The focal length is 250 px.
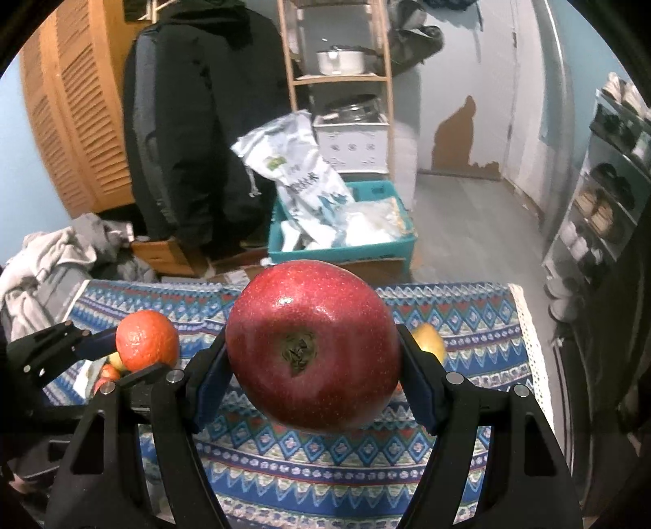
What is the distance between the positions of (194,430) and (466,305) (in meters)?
0.443

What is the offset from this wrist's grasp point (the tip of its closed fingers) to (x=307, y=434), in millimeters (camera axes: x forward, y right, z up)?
(164, -12, -203)

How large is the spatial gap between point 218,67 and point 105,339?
0.652m

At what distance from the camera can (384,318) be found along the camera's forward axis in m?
0.079

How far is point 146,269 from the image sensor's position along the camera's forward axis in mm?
975

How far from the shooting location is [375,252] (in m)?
0.569

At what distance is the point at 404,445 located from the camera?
0.261m

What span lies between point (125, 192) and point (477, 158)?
6.477ft

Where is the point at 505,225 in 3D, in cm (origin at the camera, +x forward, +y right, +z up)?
(106.8, 104.0, 20.8)

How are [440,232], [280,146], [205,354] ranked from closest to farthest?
[205,354]
[280,146]
[440,232]

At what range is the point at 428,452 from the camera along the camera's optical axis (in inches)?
9.62

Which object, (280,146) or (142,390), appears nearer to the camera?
(142,390)

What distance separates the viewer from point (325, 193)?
0.642 meters

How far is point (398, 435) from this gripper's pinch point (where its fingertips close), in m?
0.275

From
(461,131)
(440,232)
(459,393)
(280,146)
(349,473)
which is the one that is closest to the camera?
(459,393)

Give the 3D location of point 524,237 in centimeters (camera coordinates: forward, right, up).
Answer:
(98.6, 111.5, 13.8)

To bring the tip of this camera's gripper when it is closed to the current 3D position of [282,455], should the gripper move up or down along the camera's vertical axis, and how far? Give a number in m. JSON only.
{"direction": "down", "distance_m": 0.227}

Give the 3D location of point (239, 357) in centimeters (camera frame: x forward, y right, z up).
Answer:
(7.7, -2.5, -3.1)

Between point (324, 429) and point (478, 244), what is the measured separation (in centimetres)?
121.2

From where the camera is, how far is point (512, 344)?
30.9 centimetres

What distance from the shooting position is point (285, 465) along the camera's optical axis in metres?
0.257

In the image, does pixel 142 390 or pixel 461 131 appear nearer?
pixel 142 390

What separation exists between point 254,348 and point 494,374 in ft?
1.322

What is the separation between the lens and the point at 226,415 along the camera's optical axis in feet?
1.007

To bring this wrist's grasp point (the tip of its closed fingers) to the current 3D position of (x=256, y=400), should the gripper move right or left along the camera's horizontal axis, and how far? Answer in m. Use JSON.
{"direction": "left", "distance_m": 0.021}

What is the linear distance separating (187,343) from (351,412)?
431 millimetres

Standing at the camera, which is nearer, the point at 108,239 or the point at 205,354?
the point at 205,354
